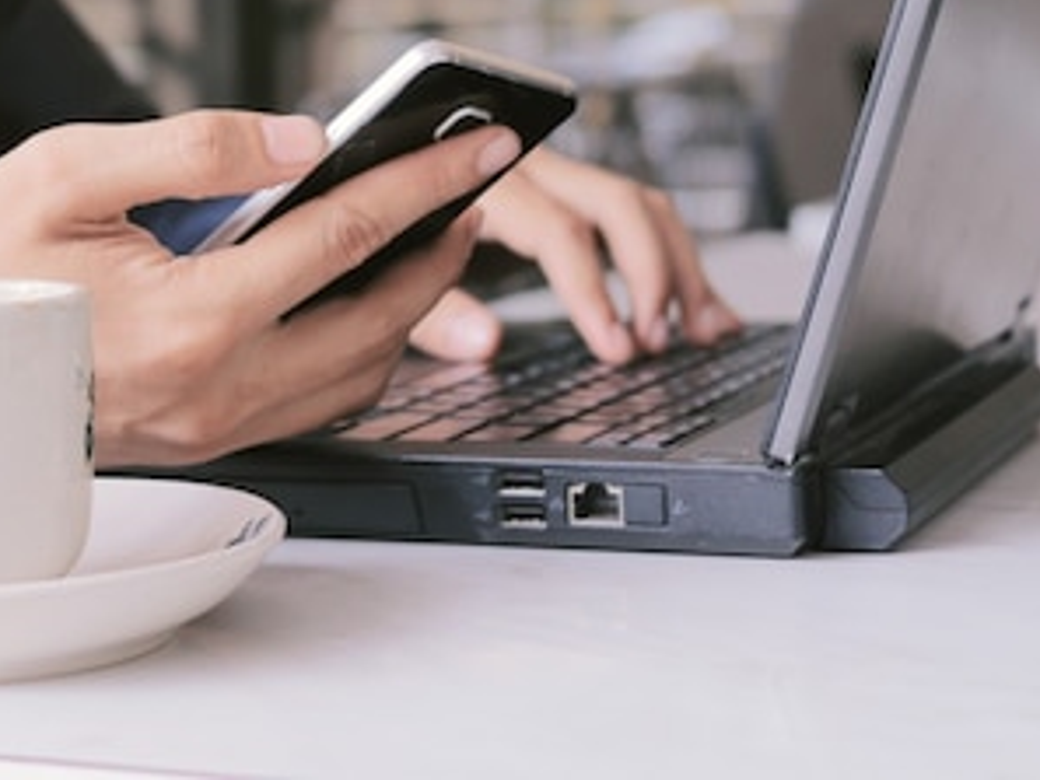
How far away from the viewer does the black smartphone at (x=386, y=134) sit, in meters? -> 0.96
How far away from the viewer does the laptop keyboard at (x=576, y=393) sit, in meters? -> 1.13
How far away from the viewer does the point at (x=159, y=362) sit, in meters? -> 0.97
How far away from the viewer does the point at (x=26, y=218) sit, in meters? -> 0.98
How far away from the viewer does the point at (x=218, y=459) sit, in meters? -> 1.02
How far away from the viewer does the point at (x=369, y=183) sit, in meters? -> 0.97
